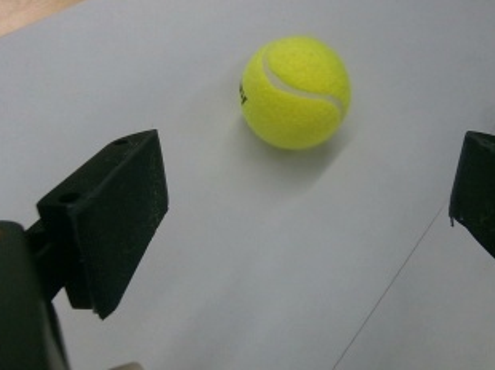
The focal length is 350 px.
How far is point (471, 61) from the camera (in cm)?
30.6
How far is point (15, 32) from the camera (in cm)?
24.2
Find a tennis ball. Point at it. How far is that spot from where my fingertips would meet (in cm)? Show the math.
Where the fingertips would meet: at (302, 163), depth ≈ 10.8 cm
Tennis ball: at (296, 88), depth ≈ 18.1 cm
Ahead = object depth - fingertip depth = 18.1 - 10.8 = 7.3 cm
Right of the fingertips ≈ 0.0 cm
Down from the fingertips ≈ -4.3 cm
Distance = √(ahead² + right² + down²) = √(7.3² + 0.0² + (-4.3)²) = 8.5 cm
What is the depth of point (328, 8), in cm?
30.6
